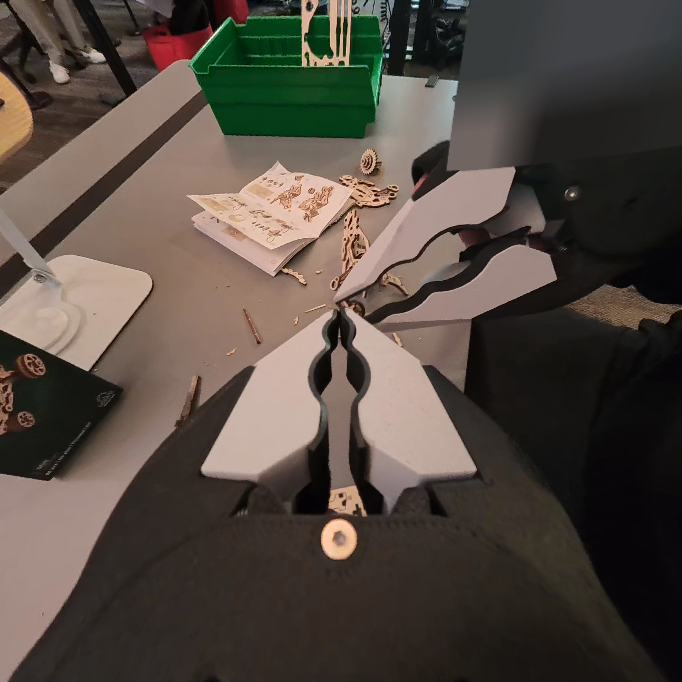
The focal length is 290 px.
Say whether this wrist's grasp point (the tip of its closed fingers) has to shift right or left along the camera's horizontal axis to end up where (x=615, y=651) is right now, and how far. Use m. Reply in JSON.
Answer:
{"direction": "right", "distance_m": 0.039}

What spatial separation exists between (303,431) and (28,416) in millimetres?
293

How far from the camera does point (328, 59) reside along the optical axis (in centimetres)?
53.4

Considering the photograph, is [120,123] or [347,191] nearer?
[347,191]

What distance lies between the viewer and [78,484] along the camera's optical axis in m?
0.260

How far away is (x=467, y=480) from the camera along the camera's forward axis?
63 mm

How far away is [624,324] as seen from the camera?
3.531 ft

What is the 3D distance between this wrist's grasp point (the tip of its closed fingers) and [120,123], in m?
0.736

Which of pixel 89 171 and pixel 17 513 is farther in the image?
pixel 89 171

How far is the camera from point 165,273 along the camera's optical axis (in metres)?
0.377

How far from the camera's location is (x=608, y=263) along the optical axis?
0.128 metres

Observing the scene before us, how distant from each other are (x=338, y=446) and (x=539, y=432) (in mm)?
191

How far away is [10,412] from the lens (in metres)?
0.222

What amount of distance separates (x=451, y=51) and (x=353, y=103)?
246.9 centimetres

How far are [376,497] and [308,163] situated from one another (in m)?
0.501

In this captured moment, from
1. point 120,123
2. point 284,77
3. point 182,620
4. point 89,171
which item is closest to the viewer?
point 182,620

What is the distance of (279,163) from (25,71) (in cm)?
374.1

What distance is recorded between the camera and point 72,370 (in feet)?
0.823

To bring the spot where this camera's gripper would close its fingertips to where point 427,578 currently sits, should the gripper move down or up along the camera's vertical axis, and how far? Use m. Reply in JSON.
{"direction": "down", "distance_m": 0.053}

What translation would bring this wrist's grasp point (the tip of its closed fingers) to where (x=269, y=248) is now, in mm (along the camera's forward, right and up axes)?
(221, -93, 105)

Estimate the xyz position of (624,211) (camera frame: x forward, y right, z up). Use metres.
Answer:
(0.117, 0.117, 0.053)

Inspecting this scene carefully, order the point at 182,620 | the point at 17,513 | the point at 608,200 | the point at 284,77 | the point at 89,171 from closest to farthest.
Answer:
the point at 182,620 < the point at 608,200 < the point at 17,513 < the point at 284,77 < the point at 89,171

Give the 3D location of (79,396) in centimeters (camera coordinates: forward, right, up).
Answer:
(26.0, -23.8, -5.0)

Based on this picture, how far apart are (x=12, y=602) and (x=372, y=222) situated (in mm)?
512

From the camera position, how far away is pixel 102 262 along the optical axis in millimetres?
386

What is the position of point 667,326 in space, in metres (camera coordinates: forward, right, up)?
(0.321, 0.366, 0.016)

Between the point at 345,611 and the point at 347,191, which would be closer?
the point at 345,611
